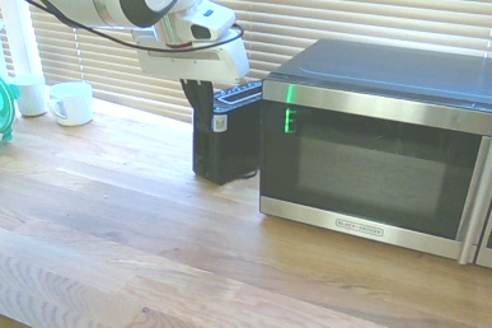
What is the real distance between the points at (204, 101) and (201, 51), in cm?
9.9
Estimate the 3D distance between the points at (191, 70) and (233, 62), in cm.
8.8
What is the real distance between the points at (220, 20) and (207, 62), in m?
0.07
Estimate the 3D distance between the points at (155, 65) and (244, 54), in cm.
16.3
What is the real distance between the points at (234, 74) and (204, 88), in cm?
8.0
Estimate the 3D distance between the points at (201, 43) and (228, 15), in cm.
5.7
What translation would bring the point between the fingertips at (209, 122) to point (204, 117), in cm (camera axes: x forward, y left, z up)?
-1.8, 0.7, 0.6
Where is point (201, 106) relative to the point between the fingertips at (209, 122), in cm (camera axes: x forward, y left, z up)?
-3.5, 1.0, 2.3
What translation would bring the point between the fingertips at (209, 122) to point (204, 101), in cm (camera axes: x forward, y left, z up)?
-4.6, 0.5, 3.0
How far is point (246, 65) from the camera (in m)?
0.78
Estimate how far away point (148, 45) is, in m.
0.81
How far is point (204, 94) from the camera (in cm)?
84.1
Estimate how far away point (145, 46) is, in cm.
81.7
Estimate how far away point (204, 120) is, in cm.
88.3
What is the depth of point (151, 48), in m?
0.82
